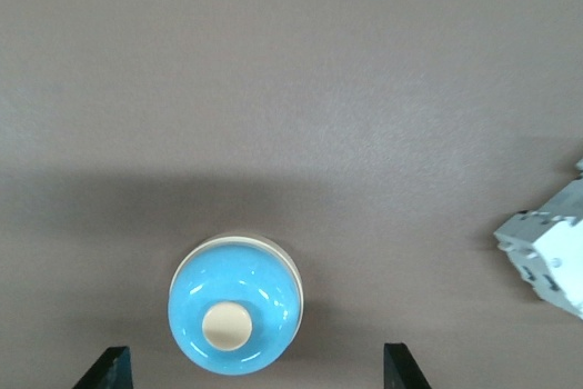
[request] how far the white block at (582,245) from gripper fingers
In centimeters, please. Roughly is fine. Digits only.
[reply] 14
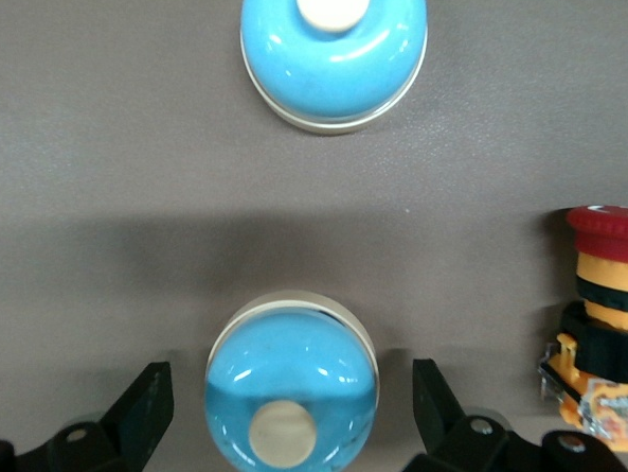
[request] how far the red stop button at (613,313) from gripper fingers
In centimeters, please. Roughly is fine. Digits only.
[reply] 11
